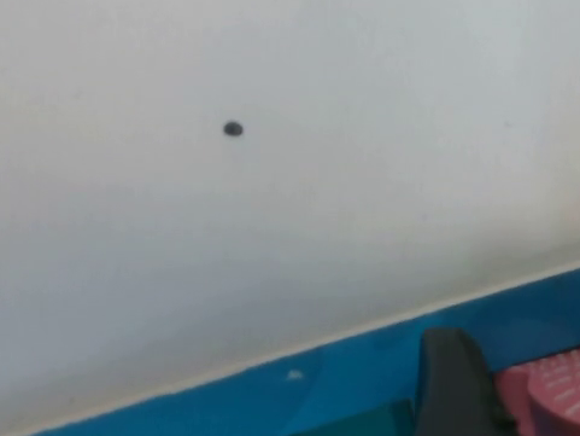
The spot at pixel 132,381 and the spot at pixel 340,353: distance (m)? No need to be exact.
Around 0.04 m

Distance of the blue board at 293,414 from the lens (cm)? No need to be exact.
Around 13 cm

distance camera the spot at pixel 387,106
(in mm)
Around 135 mm

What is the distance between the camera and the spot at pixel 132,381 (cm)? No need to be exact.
Around 13 cm

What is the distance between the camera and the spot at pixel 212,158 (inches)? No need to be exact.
Around 5 in

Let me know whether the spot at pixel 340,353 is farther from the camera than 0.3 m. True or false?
False

